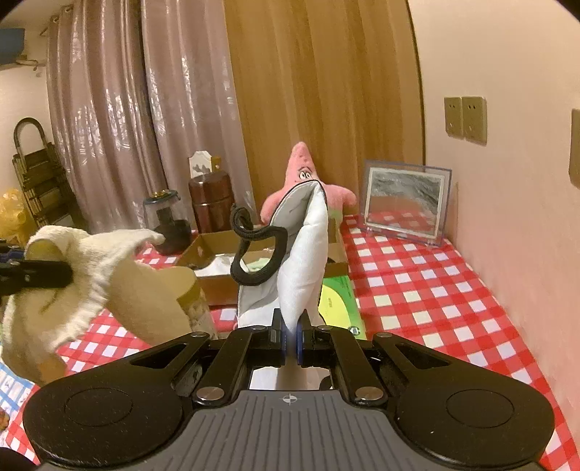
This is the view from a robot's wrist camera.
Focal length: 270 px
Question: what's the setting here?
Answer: a cluttered table indoors, by a curtain

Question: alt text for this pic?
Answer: A black robot gripper in front of crumpled white material, with assorted items on a checked tablecloth behind it.

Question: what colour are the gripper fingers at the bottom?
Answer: The gripper fingers are black.

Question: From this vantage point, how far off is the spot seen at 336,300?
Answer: 0.326 meters from the camera.

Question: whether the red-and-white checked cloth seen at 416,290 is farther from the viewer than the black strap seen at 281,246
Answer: yes

